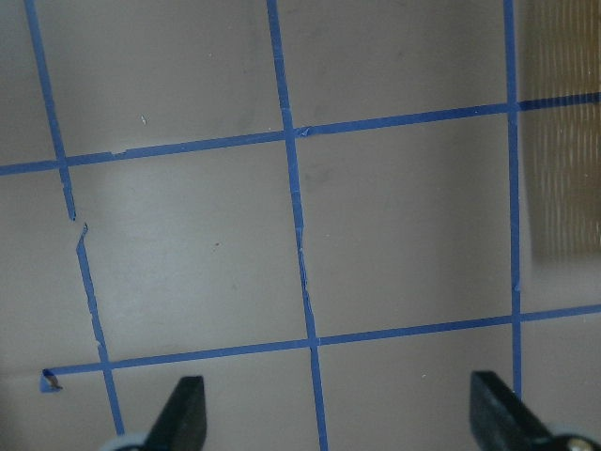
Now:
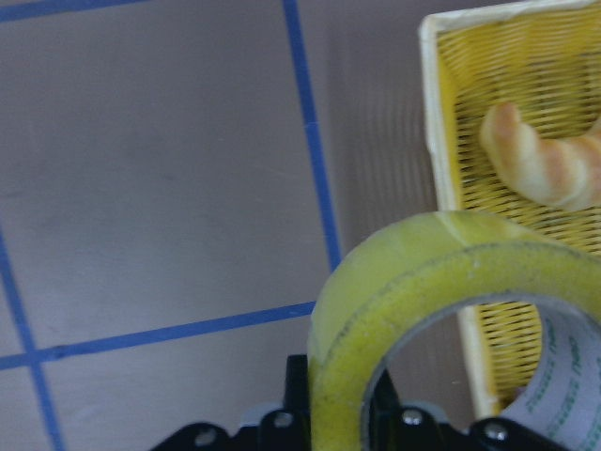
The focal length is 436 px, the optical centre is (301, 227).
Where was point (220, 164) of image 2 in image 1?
out of view
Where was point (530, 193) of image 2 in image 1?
out of view
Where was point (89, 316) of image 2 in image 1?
[334, 107]
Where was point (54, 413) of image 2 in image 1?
[301, 180]
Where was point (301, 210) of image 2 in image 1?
[492, 35]
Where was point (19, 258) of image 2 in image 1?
[291, 61]
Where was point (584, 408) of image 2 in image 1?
out of view
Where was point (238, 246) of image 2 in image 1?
[444, 60]
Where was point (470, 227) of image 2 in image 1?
out of view
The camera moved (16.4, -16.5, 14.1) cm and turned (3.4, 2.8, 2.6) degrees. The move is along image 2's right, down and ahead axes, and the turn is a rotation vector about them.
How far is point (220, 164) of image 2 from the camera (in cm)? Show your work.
In image 1: out of view, so can't triangulate
Estimated depth ≈ 31.4 cm
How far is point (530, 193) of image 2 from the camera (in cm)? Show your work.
In image 1: out of view, so can't triangulate
Estimated depth ≈ 29.9 cm
